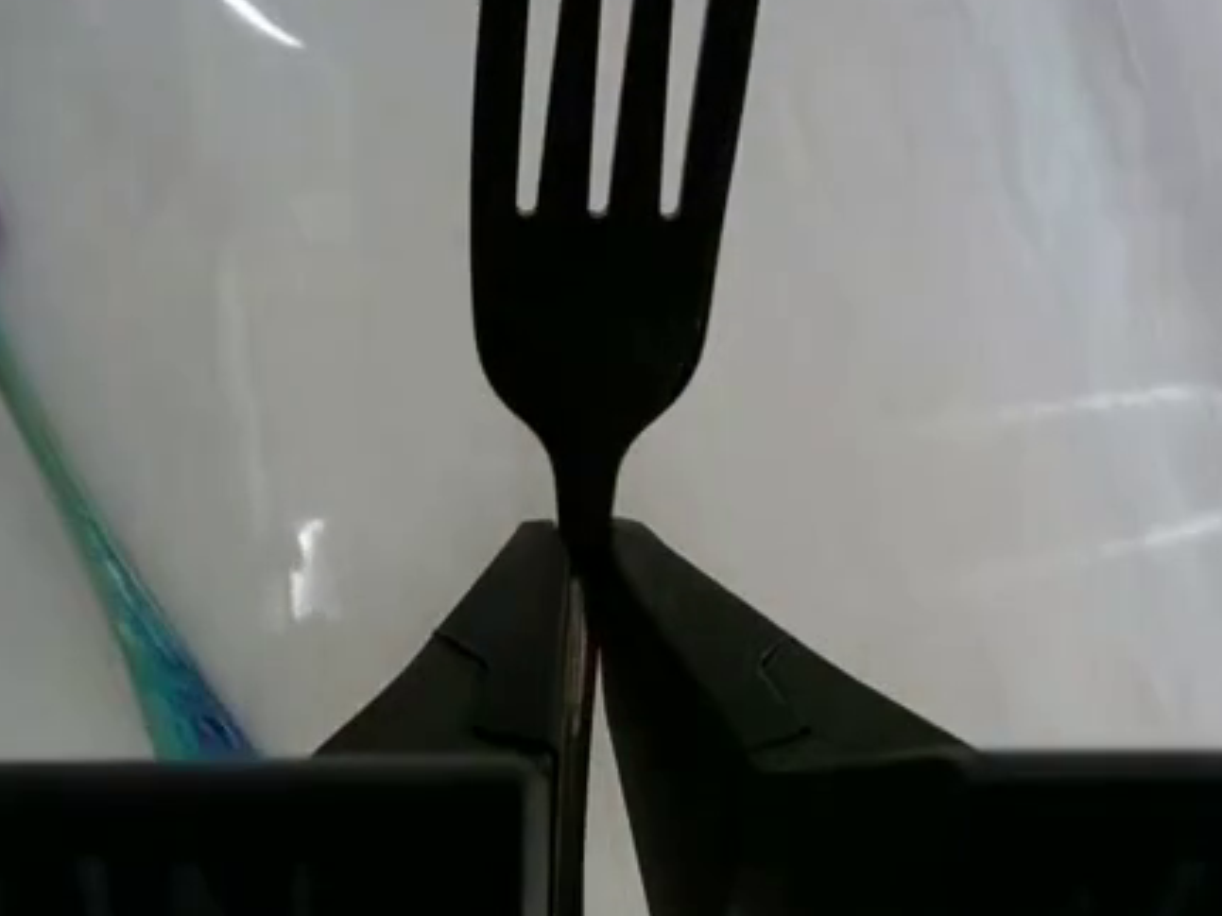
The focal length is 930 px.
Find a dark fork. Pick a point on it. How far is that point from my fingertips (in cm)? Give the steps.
Where the fingertips would meet: pixel (601, 572), depth ≈ 10.9 cm
Dark fork: pixel (588, 279), depth ≈ 10.0 cm
Ahead = object depth - fingertip depth = 10.0 - 10.9 = -0.9 cm
Right of the fingertips ≈ -0.2 cm
Down from the fingertips ≈ -3.3 cm
Straight-line distance = sqrt(ahead^2 + right^2 + down^2) = sqrt((-0.9)^2 + (-0.2)^2 + (-3.3)^2) = 3.4 cm
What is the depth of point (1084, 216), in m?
0.260
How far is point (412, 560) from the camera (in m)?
0.228
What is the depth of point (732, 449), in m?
0.239
